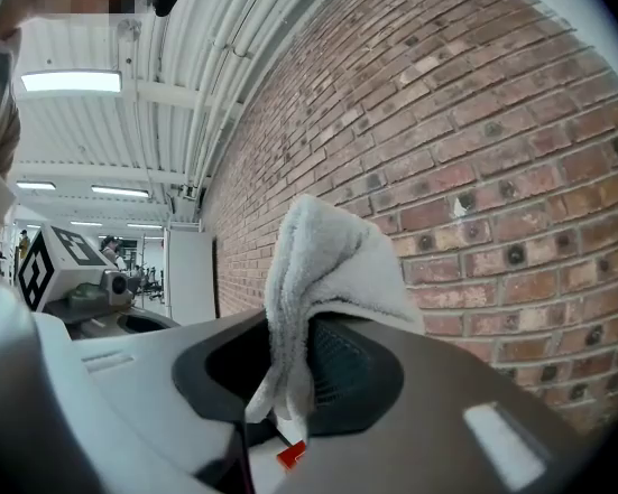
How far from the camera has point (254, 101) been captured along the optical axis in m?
1.078

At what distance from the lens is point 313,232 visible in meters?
0.087

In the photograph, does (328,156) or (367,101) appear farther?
(328,156)

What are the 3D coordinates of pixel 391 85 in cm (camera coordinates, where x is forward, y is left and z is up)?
(32.4, -24.3, 43.3)

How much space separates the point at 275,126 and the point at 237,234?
85.0 cm

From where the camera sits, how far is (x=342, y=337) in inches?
2.88

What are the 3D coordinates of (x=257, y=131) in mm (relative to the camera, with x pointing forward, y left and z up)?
(989, 352, 806)

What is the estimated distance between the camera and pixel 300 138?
0.638m

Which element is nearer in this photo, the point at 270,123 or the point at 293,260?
the point at 293,260

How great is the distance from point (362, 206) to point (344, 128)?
27.2 cm

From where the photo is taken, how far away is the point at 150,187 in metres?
2.417

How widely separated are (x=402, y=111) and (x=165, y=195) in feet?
14.769

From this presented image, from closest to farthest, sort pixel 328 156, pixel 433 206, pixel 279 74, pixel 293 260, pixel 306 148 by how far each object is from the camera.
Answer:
pixel 293 260, pixel 433 206, pixel 328 156, pixel 306 148, pixel 279 74

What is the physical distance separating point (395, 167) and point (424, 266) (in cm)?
23.9

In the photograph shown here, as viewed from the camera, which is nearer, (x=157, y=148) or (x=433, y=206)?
(x=433, y=206)

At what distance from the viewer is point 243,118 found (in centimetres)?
125.0

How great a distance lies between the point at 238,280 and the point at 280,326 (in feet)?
4.301

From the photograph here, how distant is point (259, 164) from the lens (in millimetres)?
950

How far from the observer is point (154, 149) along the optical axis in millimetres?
1742

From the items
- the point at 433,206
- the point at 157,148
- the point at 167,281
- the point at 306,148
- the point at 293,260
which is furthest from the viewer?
the point at 157,148

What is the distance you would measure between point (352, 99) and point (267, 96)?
0.851 meters

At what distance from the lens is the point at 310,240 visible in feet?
0.284

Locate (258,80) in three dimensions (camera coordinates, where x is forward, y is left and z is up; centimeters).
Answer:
(103.1, 41.7, 146.0)
